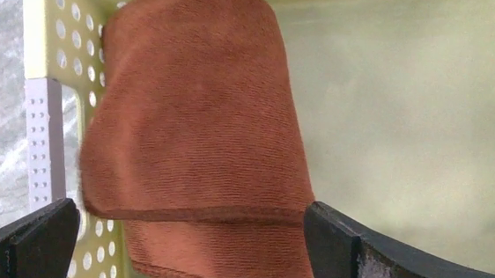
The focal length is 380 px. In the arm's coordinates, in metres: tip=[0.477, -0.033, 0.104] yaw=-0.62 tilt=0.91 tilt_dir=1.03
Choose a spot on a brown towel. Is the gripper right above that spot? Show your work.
Brown towel: at (194, 164)
Spot straight below the gripper: (200, 205)
Gap right in the picture ≈ -0.003 m
Gap up in the picture ≈ 0.018 m
Picture right, in the arm's axes = (cos(yaw), sin(yaw)) = (cos(-0.62), sin(-0.62)) = (0.814, -0.581)
Picture up, in the arm's axes = (-sin(yaw), cos(yaw)) = (0.581, 0.814)
Move = gap right · picture right + gap up · picture up = -0.003 · (0.814, -0.581) + 0.018 · (0.581, 0.814) = (0.008, 0.016) m
Goal = tip + move = (0.477, -0.033) + (0.008, 0.016) = (0.485, -0.017) m
Length of the move = √(0.008² + 0.016²) = 0.018 m
Lined up (within 0.02 m)? 0.018 < 0.02, so yes
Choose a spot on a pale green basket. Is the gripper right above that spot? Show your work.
Pale green basket: at (427, 34)
Spot straight below the gripper: (200, 205)
Gap right in the picture ≈ 0.130 m
Gap up in the picture ≈ 0.098 m
Picture right, in the arm's axes = (cos(yaw), sin(yaw)) = (cos(-0.62), sin(-0.62)) = (0.814, -0.581)
Picture up, in the arm's axes = (-sin(yaw), cos(yaw)) = (0.581, 0.814)
Move = gap right · picture right + gap up · picture up = 0.130 · (0.814, -0.581) + 0.098 · (0.581, 0.814) = (0.163, 0.004) m
Goal = tip + move = (0.477, -0.033) + (0.163, 0.004) = (0.640, -0.029) m
Length of the move = √(0.163² + 0.004²) = 0.163 m
Lined up (within 0.02 m)? 0.163 ≥ 0.02, so no
